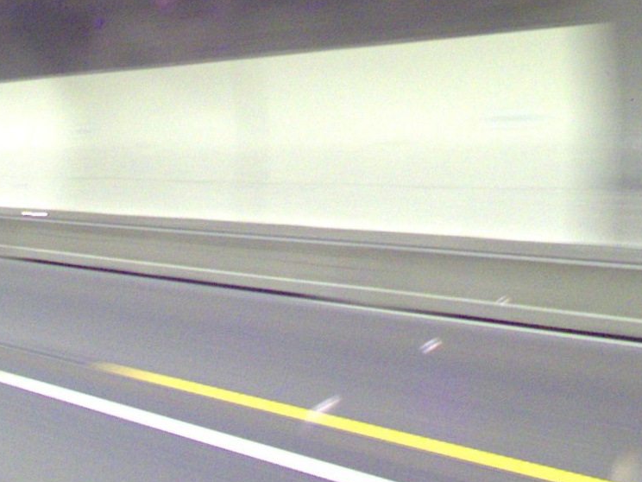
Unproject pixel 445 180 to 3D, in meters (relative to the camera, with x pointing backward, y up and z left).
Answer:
(-13.59, 0.93, -1.90)

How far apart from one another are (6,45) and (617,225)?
45.9ft

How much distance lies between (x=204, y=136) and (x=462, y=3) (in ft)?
19.5

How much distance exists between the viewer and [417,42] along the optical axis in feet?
44.2

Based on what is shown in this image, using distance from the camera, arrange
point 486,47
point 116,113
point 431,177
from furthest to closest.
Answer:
point 116,113 > point 431,177 > point 486,47

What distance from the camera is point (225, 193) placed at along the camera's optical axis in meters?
16.2

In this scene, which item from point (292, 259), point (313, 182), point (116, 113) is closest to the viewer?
point (292, 259)

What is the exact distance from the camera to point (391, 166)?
14.2m

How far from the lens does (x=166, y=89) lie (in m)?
16.9

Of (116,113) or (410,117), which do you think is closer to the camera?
(410,117)

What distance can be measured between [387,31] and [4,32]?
9926 mm

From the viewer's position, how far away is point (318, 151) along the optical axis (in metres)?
15.0

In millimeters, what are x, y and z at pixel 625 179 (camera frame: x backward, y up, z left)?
(-12074, 829, -4069)

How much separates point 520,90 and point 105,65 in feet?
29.6

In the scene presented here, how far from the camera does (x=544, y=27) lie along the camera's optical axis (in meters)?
12.3

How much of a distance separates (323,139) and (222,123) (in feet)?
7.84

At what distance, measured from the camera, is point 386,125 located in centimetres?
1416

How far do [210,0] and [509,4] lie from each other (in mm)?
5568

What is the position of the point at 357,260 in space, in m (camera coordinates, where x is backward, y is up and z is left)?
(-8.05, -0.17, -0.32)

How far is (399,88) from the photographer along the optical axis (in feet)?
45.6

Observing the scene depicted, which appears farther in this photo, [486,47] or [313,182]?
[313,182]

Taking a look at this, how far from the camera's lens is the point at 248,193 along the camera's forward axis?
15864 mm

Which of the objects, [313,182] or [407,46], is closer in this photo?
[407,46]
